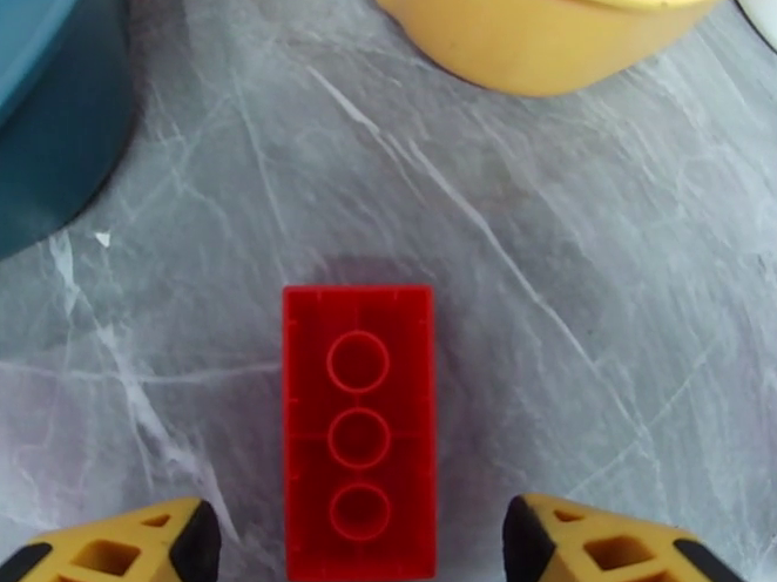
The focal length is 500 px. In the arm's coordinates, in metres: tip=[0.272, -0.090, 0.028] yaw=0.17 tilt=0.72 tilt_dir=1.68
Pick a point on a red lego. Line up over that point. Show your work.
Red lego: at (358, 431)
Going straight down, the gripper lands at: (375, 515)
Error right in the image ~ -0.003 m
Error up in the image ~ 0.019 m
Image right, in the arm's axes = (cos(yaw), sin(yaw)) = (cos(0.17), sin(0.17)) = (0.986, 0.169)
Image up, in the arm's axes = (-sin(yaw), cos(yaw)) = (-0.169, 0.986)
Move = error right * image right + error up * image up = -0.003 * (0.986, 0.169) + 0.019 * (-0.169, 0.986) = (-0.006, 0.018) m
Target = tip + move = (0.272, -0.090) + (-0.006, 0.018) = (0.266, -0.072) m
Length of the move = sqrt((-0.006)**2 + 0.018**2) = 0.019 m
Already lined up (within 0.02 m)? 0.019 < 0.02, so yes
